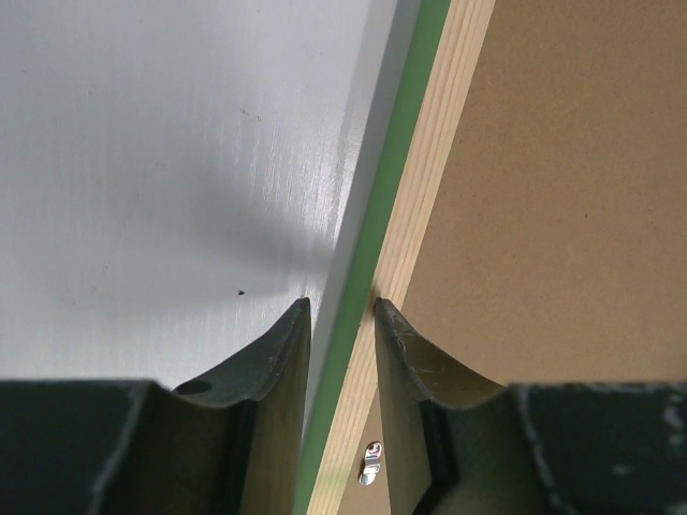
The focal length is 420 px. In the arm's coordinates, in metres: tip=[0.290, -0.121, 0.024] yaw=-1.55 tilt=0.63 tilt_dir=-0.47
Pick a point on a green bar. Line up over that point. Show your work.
Green bar: pixel (397, 123)
Where the gripper would land: (330, 296)
Gap right in the image ≈ 0.024 m
Gap up in the image ≈ 0.063 m
Image right, in the arm's axes = (cos(yaw), sin(yaw)) = (cos(-1.55), sin(-1.55)) = (0.021, -1.000)
Image up, in the arm's axes = (-sin(yaw), cos(yaw)) = (1.000, 0.021)
Move = gap right × image right + gap up × image up = 0.024 × (0.021, -1.000) + 0.063 × (1.000, 0.021) = (0.064, -0.023) m
New position = tip + move = (0.290, -0.121) + (0.064, -0.023) = (0.354, -0.144) m
Distance to move = √(0.064² + (-0.023)²) = 0.068 m
Already lined up (within 0.02 m)? 0.068 ≥ 0.02, so no
